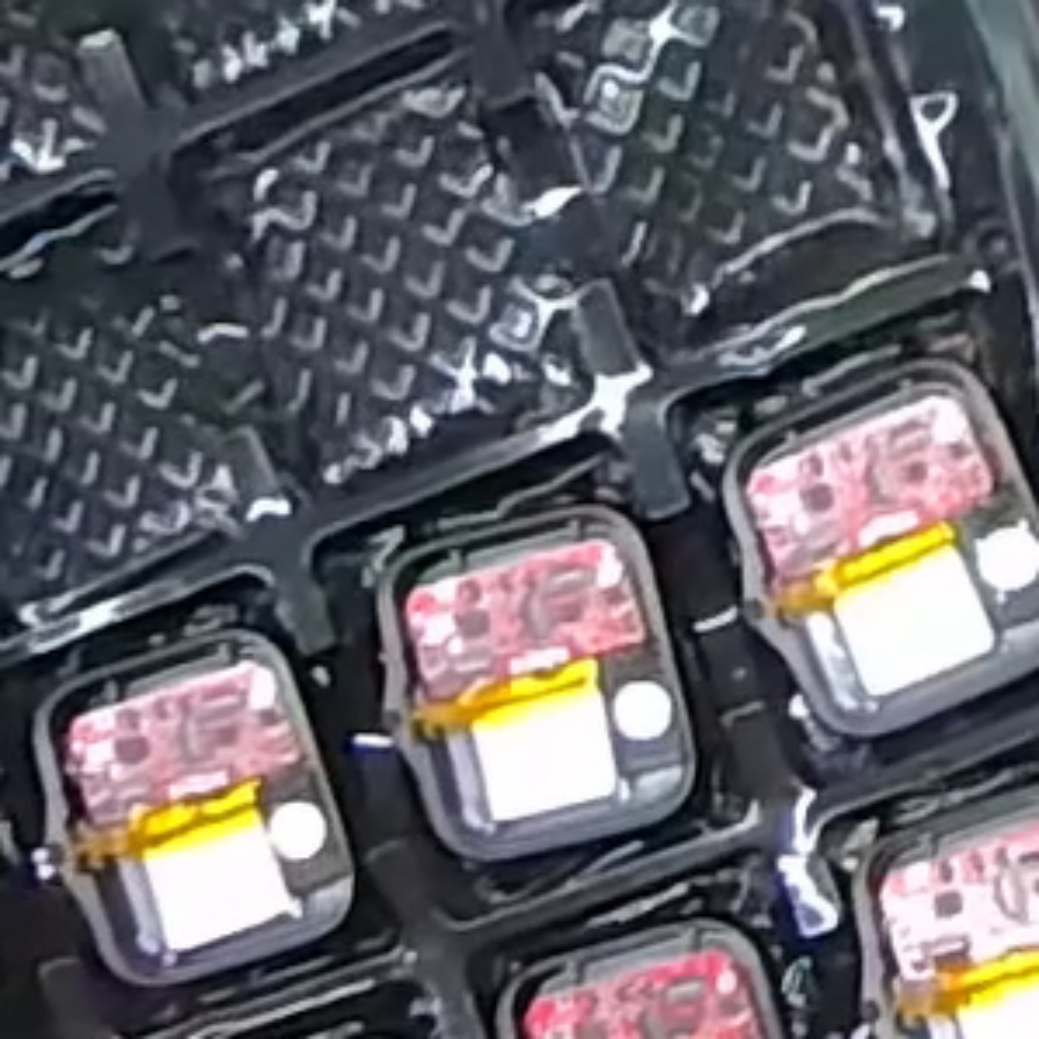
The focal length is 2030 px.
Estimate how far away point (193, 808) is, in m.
0.261
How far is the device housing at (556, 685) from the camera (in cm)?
26.3
